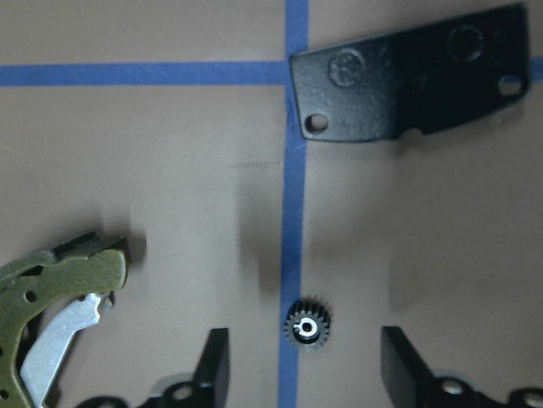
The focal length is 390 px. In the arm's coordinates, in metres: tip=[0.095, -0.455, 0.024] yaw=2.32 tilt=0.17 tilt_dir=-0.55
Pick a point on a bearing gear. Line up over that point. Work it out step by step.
Bearing gear: pixel (308, 319)
Where the gripper would land: (309, 317)
Gap right in the image ~ -0.001 m
Gap up in the image ~ -0.001 m
Image right, in the arm's axes = (cos(yaw), sin(yaw)) = (cos(2.32), sin(2.32)) = (-0.681, 0.732)
Image up, in the arm's axes = (-sin(yaw), cos(yaw)) = (-0.732, -0.681)
Move = gap right * image right + gap up * image up = -0.001 * (-0.681, 0.732) + (-0.001) * (-0.732, -0.681) = (0.001, 0.000) m
Target = tip + move = (0.095, -0.455) + (0.001, 0.000) = (0.096, -0.455) m
Length of the move = sqrt(0.001**2 + 0.000**2) = 0.001 m
Lined up before the move (within 0.02 m)? 0.001 < 0.02, so yes
